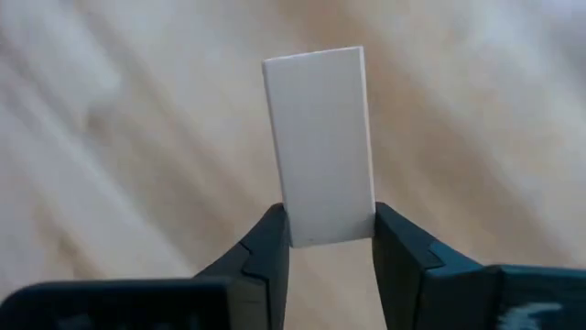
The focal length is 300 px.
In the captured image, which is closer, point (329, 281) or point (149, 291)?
point (149, 291)

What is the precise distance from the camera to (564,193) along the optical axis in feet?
0.538

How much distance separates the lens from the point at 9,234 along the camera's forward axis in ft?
0.566

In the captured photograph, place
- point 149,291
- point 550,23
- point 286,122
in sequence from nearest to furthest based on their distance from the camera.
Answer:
point 149,291, point 286,122, point 550,23

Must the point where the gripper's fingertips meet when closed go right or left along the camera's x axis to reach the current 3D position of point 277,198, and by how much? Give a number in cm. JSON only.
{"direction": "left", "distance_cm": 2.2}

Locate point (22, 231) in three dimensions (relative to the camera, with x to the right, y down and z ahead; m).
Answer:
(-0.162, 0.039, 0.172)

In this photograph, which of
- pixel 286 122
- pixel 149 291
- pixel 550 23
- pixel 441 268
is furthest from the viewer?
pixel 550 23

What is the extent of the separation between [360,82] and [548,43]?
139 mm

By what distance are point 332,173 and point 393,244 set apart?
29mm

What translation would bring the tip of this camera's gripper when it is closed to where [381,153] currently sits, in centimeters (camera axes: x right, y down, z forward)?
(3.5, -2.5, 5.6)

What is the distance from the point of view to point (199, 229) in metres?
0.170

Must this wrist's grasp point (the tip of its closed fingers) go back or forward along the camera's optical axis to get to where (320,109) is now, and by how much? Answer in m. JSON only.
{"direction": "back", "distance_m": 0.017}

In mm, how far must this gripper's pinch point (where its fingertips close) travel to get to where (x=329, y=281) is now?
79

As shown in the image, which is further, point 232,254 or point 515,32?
point 515,32

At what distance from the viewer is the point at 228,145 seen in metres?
0.167

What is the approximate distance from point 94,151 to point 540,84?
25.1 centimetres

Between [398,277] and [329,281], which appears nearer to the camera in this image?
[398,277]

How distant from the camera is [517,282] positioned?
1.56 inches

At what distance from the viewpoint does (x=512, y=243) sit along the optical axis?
0.167m

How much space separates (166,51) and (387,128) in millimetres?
130

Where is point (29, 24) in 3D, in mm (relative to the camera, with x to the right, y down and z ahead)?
(-150, -79, 164)

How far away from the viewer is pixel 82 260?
17.3cm

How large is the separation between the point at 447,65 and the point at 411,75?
0.066 ft

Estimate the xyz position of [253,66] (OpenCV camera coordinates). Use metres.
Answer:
(-0.025, -0.054, 0.163)

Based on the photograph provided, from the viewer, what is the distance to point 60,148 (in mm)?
169

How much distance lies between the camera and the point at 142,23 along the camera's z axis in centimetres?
16.3

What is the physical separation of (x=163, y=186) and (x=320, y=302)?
0.368 feet
